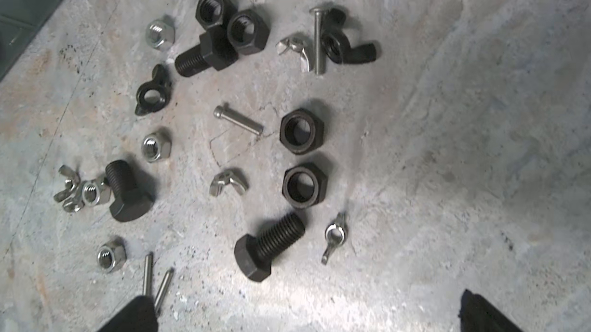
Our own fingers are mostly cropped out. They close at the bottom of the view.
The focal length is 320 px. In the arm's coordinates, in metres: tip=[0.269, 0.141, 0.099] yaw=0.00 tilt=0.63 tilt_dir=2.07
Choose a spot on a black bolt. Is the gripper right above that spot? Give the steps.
Black bolt: pixel (258, 250)
Going straight down, the gripper lands at: (355, 238)
Offset right in the picture ≈ -0.055 m
Offset up in the picture ≈ -0.008 m
Picture right, in the arm's axes = (cos(yaw), sin(yaw)) = (cos(0.00), sin(0.00)) = (1.000, 0.000)
Picture up, in the arm's axes = (-sin(yaw), cos(yaw)) = (0.000, 1.000)
Move = offset right × picture right + offset up × picture up = -0.055 × (1.000, 0.000) + (-0.008) × (0.000, 1.000) = (-0.055, -0.008) m
New position = tip + move = (0.269, 0.141) + (-0.055, -0.008) = (0.214, 0.133) m
Length of the move = √((-0.055)² + (-0.008)²) = 0.056 m
Lined up (within 0.02 m)? 0.056 ≥ 0.02, so no
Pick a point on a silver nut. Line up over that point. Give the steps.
Silver nut: pixel (154, 148)
Going straight down, the gripper lands at: (355, 238)
Offset right in the picture ≈ -0.147 m
Offset up in the picture ≈ 0.048 m
Picture right, in the arm's axes = (cos(yaw), sin(yaw)) = (cos(0.00), sin(0.00)) = (1.000, 0.000)
Picture up, in the arm's axes = (-sin(yaw), cos(yaw)) = (0.000, 1.000)
Move = offset right × picture right + offset up × picture up = -0.147 × (1.000, 0.000) + 0.048 × (0.000, 1.000) = (-0.147, 0.048) m
New position = tip + move = (0.269, 0.141) + (-0.147, 0.048) = (0.122, 0.189) m
Length of the move = √((-0.147)² + 0.048²) = 0.155 m
Already lined up (within 0.02 m)? 0.155 ≥ 0.02, so no
